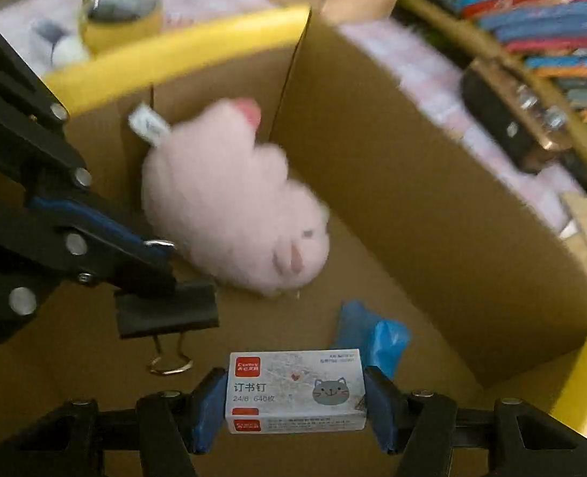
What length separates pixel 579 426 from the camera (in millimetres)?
105

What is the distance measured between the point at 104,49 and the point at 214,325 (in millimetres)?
285

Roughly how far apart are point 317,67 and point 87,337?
0.649 feet

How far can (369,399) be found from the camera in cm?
12.1

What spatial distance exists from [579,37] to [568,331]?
44.4cm

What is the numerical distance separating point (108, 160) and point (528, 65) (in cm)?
53.4

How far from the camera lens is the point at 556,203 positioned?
0.364 metres

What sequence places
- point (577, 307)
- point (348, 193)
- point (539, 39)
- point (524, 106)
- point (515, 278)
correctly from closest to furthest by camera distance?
point (577, 307) < point (515, 278) < point (348, 193) < point (524, 106) < point (539, 39)

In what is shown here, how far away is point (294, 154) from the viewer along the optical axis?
0.895ft

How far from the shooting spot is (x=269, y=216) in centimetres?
19.4

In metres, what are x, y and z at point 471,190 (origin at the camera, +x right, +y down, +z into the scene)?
(0.085, -0.025, 0.178)

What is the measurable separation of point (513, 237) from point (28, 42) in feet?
1.513

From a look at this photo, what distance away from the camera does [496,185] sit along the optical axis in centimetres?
16.6

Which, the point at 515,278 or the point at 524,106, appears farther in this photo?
the point at 524,106

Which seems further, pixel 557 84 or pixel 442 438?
pixel 557 84

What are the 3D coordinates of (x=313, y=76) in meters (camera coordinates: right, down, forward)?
(0.011, -0.095, 0.221)

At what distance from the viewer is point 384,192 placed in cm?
22.3

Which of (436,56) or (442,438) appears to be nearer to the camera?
(442,438)

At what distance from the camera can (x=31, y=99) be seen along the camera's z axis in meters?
0.103

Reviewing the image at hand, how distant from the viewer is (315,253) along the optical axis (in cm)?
20.3

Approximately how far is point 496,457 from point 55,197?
0.128 m

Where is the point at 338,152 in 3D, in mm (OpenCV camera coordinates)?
(27, -52, 237)

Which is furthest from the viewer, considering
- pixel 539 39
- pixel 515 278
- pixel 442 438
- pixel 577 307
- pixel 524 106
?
pixel 539 39
